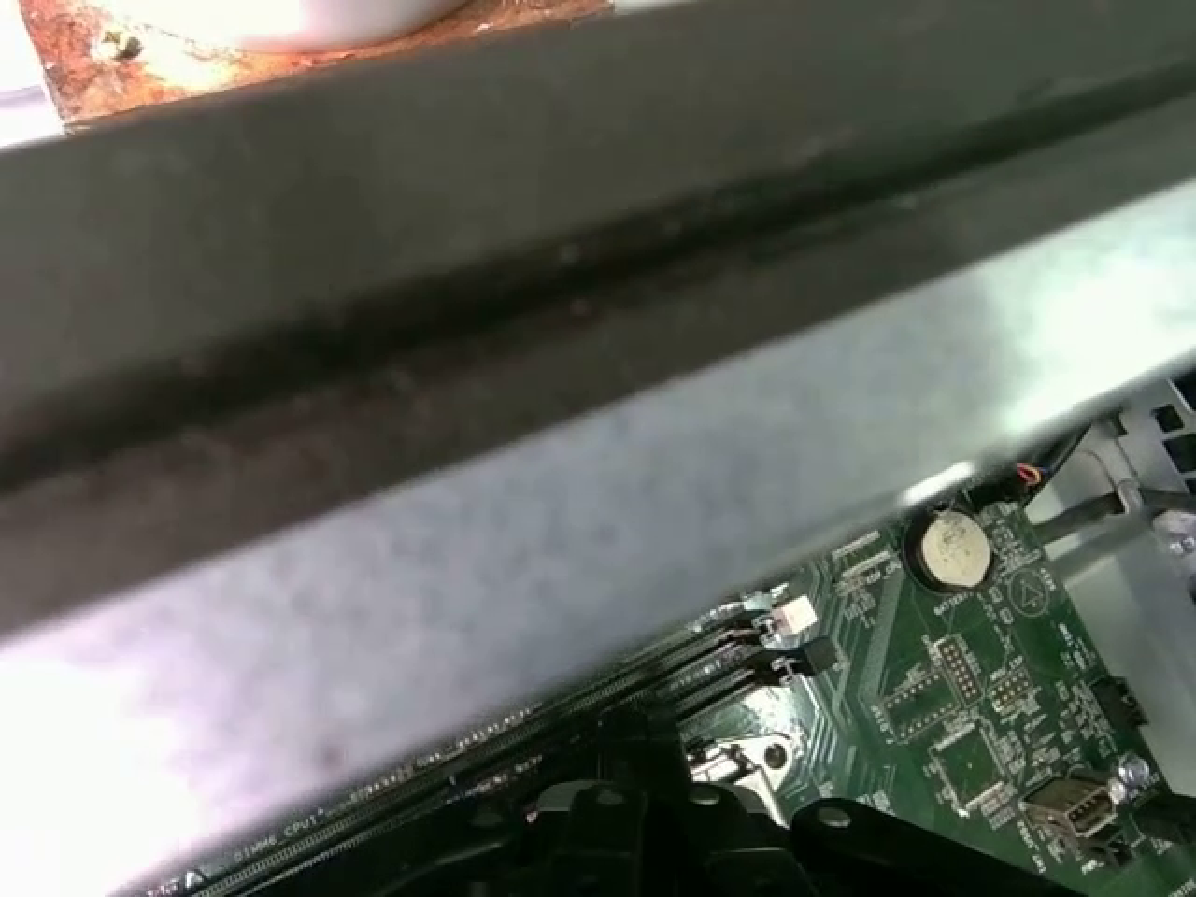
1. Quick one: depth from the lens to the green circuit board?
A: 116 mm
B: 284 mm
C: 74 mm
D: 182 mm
D: 182 mm
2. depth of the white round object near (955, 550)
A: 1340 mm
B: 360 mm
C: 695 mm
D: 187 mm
D: 187 mm
